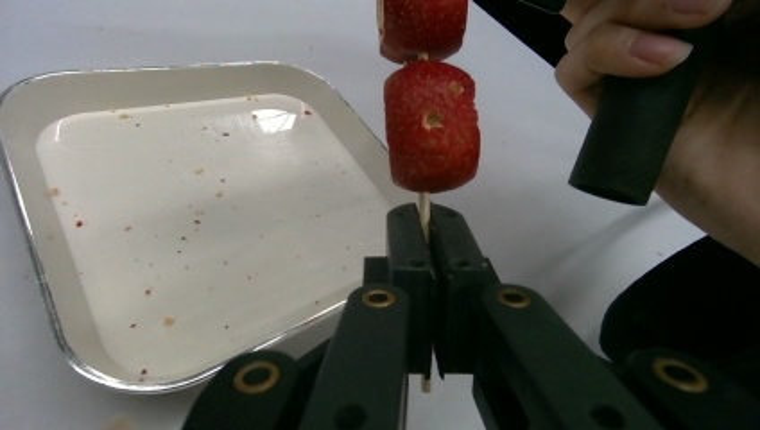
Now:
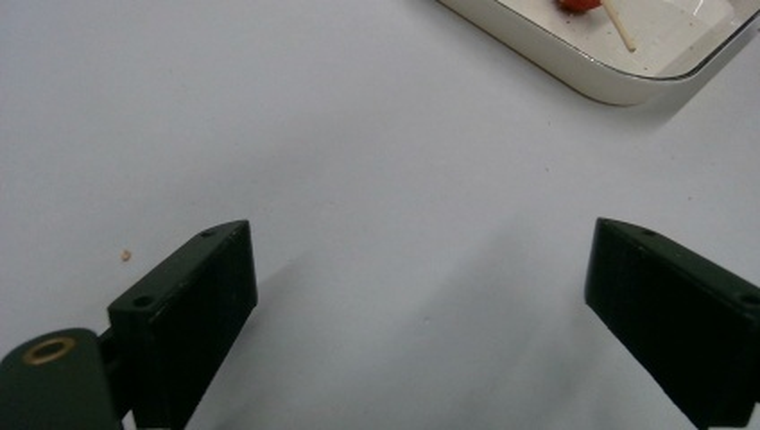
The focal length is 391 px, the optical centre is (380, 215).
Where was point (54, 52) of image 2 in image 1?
out of view
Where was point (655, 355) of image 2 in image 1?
on the gripper
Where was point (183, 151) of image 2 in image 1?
out of view
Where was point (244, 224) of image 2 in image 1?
on the gripper
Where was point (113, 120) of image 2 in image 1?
out of view
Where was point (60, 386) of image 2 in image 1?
on the gripper
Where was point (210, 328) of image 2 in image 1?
on the gripper
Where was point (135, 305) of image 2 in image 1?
on the gripper
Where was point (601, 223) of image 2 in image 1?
on the gripper
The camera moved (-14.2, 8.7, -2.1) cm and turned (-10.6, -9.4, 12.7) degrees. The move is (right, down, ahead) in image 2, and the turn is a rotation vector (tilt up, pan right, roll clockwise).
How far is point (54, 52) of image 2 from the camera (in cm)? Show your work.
Same point in image 1: out of view, so can't triangulate
Estimated depth ≈ 15.5 cm
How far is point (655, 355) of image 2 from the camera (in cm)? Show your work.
Same point in image 1: it moves with the camera, so can't triangulate
Estimated depth ≈ 7.4 cm
